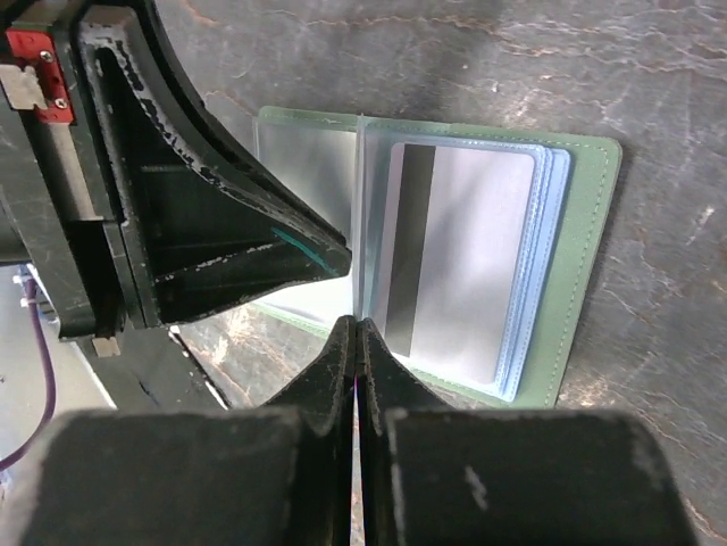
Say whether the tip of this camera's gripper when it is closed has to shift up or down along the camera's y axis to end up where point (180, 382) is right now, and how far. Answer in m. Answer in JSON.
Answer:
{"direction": "down", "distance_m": 0.058}

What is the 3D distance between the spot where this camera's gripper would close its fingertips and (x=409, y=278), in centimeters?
4.7

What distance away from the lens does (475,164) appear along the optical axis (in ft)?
0.54

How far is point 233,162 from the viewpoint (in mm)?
157

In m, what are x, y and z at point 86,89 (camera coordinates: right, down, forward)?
(-0.065, -0.044, 0.105)

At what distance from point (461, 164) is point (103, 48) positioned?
11.7 centimetres

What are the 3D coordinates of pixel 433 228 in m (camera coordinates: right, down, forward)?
(0.028, -0.018, 0.177)

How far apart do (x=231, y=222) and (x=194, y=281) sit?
0.093 feet

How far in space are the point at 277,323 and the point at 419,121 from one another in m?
0.13

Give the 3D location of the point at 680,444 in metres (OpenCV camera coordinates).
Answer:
(0.105, 0.056, 0.145)

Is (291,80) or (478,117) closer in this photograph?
(478,117)

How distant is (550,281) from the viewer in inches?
6.25

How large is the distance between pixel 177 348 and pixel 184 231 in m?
0.18

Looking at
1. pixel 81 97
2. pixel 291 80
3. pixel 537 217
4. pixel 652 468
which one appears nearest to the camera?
pixel 652 468

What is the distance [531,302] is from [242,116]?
16.9 cm

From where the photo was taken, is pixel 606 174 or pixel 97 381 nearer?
pixel 606 174

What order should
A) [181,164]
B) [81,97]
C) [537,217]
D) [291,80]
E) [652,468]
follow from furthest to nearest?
1. [291,80]
2. [537,217]
3. [181,164]
4. [81,97]
5. [652,468]

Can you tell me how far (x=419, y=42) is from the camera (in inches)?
6.71

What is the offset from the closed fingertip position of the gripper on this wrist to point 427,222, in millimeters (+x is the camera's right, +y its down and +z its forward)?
(28, -38, 28)

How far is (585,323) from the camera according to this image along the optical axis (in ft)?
0.51

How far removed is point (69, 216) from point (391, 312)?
0.404 feet

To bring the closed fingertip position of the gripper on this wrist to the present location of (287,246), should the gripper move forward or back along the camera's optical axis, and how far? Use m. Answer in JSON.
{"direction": "forward", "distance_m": 0.022}

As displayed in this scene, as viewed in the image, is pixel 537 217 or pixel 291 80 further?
pixel 291 80

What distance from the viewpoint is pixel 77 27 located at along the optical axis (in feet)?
0.32

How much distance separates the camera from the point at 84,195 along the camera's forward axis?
0.389 ft

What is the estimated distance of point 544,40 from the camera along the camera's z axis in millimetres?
146

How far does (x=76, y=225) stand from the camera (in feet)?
0.41
